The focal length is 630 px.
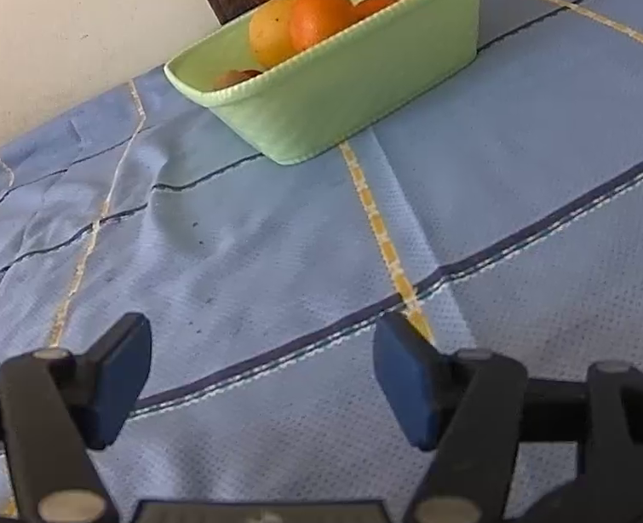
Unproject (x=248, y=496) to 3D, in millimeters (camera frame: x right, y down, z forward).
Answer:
(-20, 69, 177)

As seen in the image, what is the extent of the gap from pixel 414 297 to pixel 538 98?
0.409 feet

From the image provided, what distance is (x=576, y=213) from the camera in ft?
0.676

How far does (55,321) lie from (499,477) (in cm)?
27.0

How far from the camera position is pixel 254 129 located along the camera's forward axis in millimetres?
305

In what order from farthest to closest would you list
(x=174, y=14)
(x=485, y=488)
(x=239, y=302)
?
(x=174, y=14) > (x=239, y=302) > (x=485, y=488)

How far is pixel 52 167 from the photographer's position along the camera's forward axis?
53.7cm

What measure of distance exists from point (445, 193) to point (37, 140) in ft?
1.521

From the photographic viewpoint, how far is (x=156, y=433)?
0.686ft

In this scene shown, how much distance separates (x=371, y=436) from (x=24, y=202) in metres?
0.397

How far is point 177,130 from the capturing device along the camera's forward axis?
445 millimetres

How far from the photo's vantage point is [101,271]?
1.038 feet

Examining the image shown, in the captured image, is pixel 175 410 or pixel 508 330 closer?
pixel 508 330

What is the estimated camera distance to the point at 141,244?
1.034 ft

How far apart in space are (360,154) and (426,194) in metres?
0.057

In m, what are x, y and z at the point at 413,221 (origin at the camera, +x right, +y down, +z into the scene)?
(0.035, -0.015, 0.241)

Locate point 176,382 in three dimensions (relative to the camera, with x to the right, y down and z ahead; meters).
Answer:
(-0.052, 0.045, 0.225)

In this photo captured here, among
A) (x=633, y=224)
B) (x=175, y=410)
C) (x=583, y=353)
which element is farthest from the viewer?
(x=175, y=410)

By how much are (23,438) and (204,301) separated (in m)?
0.188

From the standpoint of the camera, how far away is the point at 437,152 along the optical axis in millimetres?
271

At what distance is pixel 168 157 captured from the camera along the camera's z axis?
39.8cm

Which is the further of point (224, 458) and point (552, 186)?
point (552, 186)
